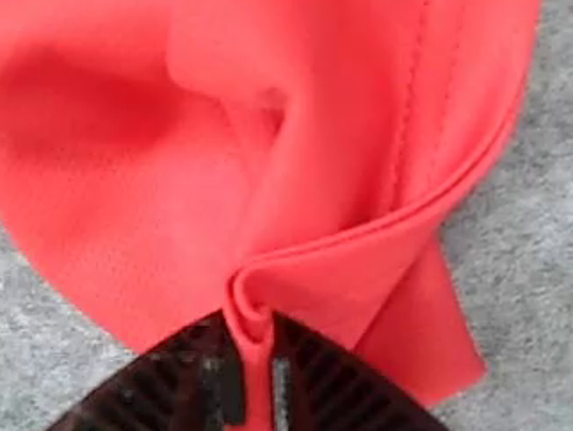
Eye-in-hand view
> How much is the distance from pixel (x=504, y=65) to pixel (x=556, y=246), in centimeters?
around 4.5cm
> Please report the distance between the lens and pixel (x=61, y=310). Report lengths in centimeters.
around 17.7cm
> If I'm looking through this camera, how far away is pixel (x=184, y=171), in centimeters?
around 15.4cm
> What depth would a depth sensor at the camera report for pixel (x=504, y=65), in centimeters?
around 13.4cm
